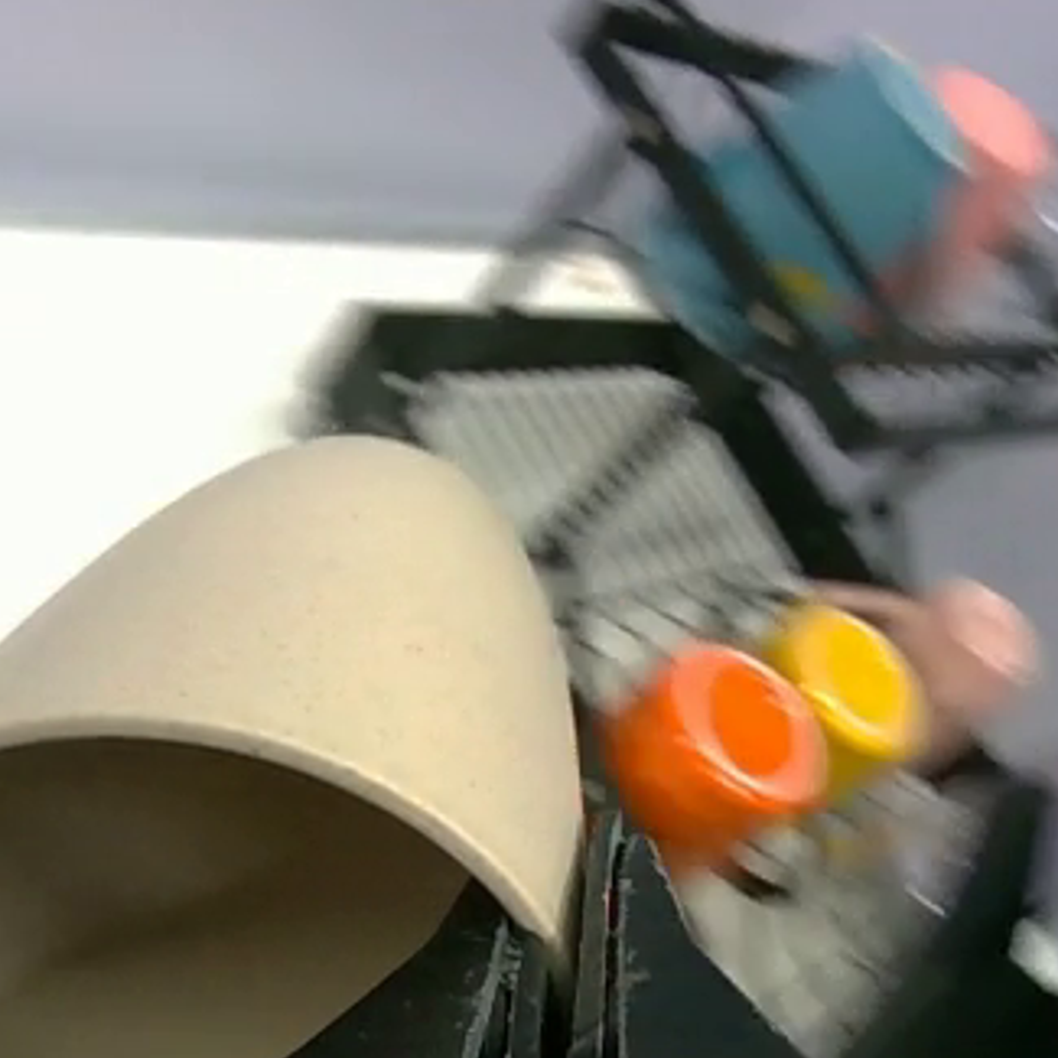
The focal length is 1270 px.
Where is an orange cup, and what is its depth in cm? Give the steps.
Position in the image: (717, 756)
Edge pixels: (658, 669), (764, 828)
Span in pixels = sqrt((764 - 658)^2 + (828 - 669)^2) = 191 px
Physical span: about 7.9 cm
Distance from the camera = focal length * physical span / span in pixels = 1270 * 7.9 / 191 = 52.5 cm
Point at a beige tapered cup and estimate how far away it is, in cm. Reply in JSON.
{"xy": [222, 782], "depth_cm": 18.2}
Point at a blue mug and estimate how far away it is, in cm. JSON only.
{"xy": [867, 131], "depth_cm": 43.4}
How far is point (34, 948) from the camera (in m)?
0.15
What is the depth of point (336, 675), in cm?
12.1
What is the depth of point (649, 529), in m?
0.73
